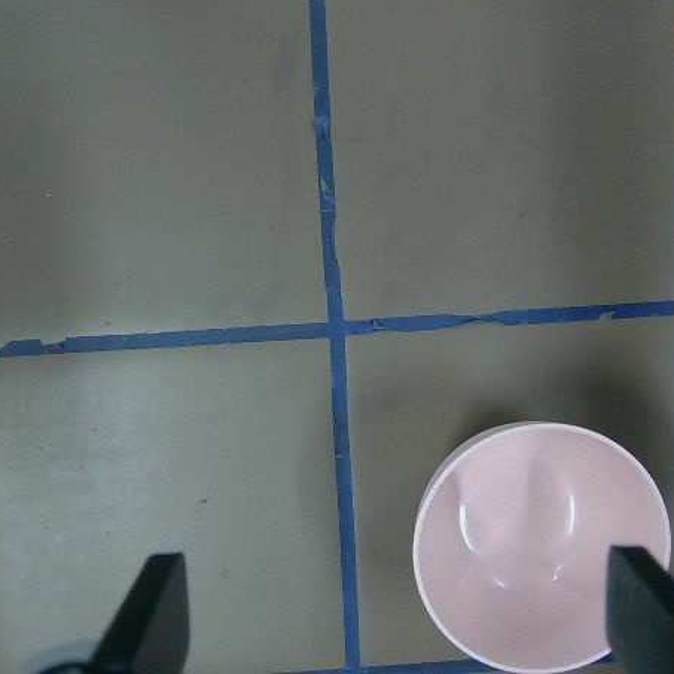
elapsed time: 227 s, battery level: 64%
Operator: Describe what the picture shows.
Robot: A pale pink bowl sits at the lower right of a greyish surface marked with blue tape, with dark gripper fingers visible at the bottom of the view.
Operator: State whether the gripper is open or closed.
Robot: The gripper is open.
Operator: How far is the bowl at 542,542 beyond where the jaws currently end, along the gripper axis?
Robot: 11.4 inches.
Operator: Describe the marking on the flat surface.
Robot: Strips of blue tape cross the surface, dividing it into a grid.
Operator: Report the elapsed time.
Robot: The elapsed time is 227 s.
